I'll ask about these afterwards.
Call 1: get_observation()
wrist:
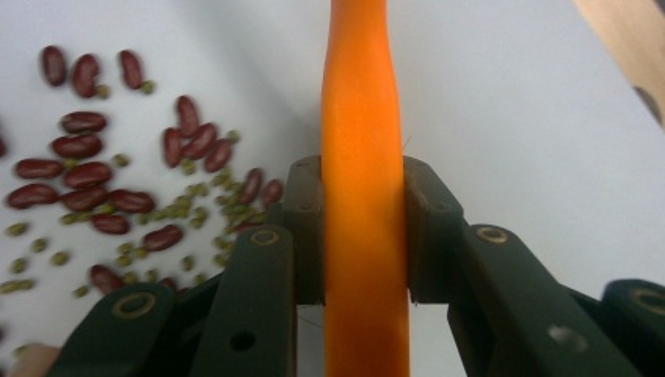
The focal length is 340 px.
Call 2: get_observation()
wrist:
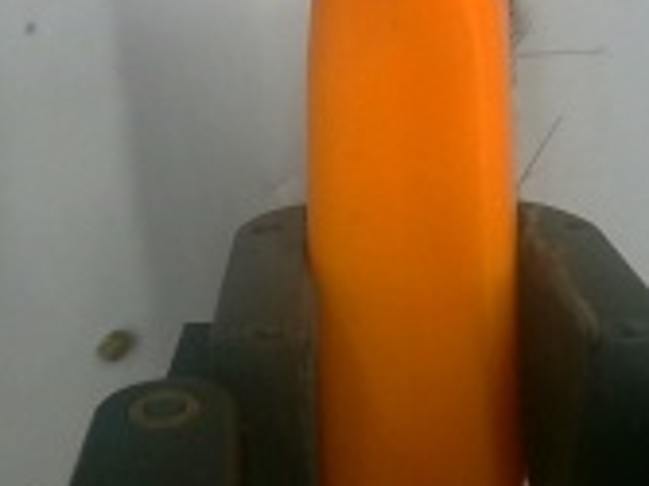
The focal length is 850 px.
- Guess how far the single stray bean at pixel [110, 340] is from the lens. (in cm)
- It's 13.3 cm away.
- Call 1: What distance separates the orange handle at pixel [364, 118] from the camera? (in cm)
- It's 7.9 cm away.
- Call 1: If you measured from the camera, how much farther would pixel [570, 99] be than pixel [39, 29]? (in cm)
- It's 7.1 cm deeper.
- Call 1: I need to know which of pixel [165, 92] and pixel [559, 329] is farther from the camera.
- I think pixel [165, 92].
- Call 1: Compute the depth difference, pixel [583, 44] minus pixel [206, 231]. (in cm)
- Pixel [583, 44] is farther by 7.0 cm.
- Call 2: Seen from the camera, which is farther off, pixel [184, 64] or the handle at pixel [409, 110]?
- Farther: pixel [184, 64]
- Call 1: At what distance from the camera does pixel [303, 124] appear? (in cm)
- Looks like 15.3 cm.
